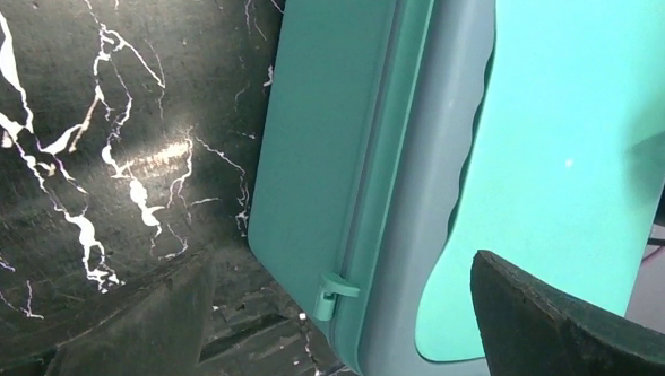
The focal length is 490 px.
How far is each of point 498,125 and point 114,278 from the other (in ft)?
0.738

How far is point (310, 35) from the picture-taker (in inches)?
9.78

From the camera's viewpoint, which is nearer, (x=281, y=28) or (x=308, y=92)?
(x=308, y=92)

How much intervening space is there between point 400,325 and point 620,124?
0.134 meters

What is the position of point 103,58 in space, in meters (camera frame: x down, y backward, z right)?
(-0.066, -0.253, -0.116)

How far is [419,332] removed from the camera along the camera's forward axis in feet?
0.615

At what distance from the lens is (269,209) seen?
0.279m

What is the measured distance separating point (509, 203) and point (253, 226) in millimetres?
162

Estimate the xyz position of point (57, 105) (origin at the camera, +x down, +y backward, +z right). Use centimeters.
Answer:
(-4.1, -24.8, -13.7)

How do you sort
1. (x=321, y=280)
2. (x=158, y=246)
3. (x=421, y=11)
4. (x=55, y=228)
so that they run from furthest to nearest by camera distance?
1. (x=158, y=246)
2. (x=55, y=228)
3. (x=321, y=280)
4. (x=421, y=11)

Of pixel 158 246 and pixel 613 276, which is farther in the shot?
pixel 158 246

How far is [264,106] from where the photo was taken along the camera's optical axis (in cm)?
30.0

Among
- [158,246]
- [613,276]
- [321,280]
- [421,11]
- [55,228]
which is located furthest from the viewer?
[158,246]

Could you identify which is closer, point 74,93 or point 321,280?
point 321,280

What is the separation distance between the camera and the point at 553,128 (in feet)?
0.640

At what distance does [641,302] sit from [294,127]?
0.560 m

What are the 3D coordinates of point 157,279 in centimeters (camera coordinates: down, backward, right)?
(2.1, -11.1, -3.9)

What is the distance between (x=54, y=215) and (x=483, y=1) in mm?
232

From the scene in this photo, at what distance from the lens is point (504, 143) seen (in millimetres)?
184

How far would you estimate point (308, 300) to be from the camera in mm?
220

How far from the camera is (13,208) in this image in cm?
24.9

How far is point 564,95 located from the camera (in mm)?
194

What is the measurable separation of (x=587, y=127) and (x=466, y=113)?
0.068 metres
